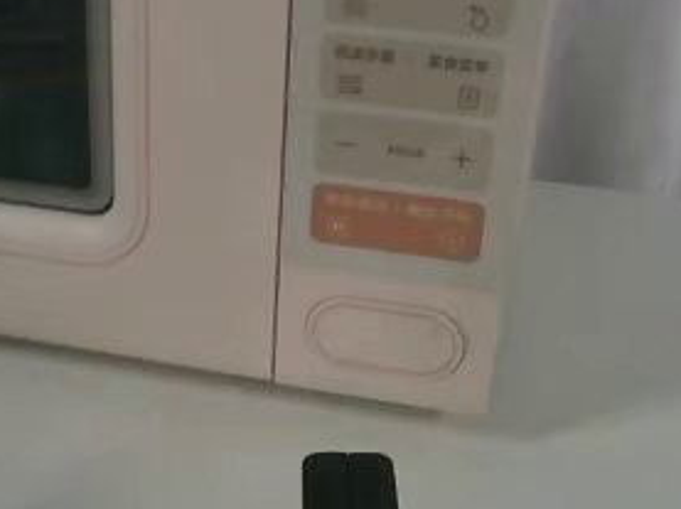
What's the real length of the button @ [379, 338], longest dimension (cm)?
6 cm
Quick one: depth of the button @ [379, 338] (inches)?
14 in
